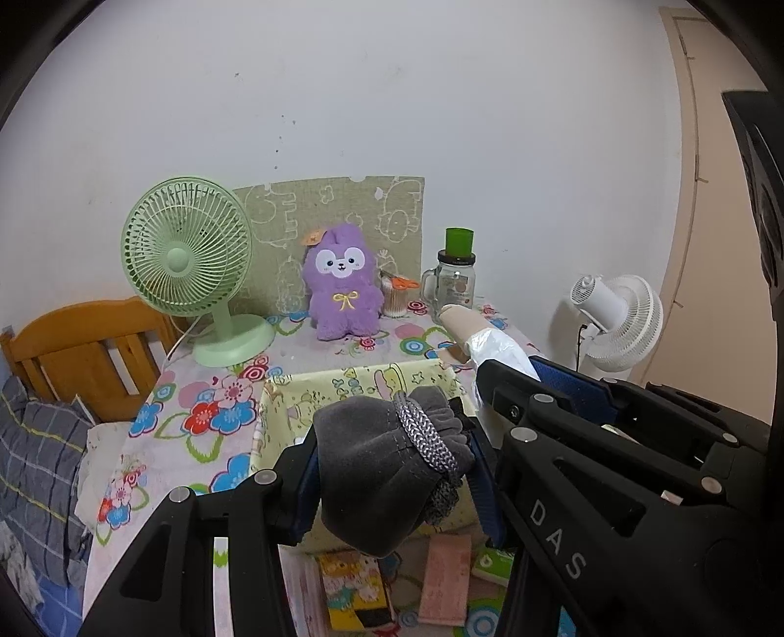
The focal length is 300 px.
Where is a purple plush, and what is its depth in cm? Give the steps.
Location: (338, 270)
Edges: (310, 288), (373, 276)
Size in the image = sqrt((373 - 310)^2 + (288 - 276)^2) = 64 px
Actual size ≈ 11.9 cm
Distance = focal length * actual size / size in the image = 300 * 11.9 / 64 = 55.8 cm
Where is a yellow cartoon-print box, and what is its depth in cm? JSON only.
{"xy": [289, 399], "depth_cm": 30.2}
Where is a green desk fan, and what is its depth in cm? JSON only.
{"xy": [186, 235], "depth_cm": 31.1}
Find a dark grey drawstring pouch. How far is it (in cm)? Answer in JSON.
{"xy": [393, 463], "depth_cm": 8.4}
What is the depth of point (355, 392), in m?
0.314
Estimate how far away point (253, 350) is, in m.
0.497
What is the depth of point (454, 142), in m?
0.530
